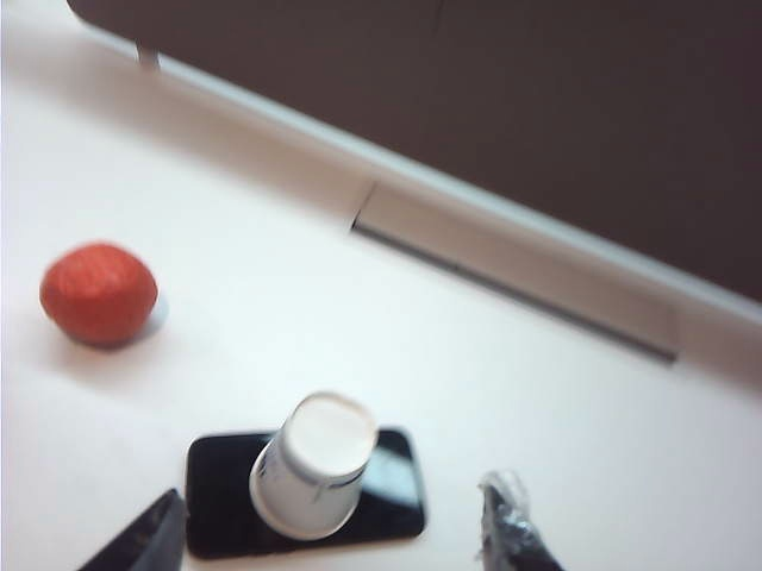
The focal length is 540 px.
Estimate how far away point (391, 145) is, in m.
0.628
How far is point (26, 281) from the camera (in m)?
0.433
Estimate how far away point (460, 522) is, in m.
0.398
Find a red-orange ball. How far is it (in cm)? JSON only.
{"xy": [99, 292], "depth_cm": 37.1}
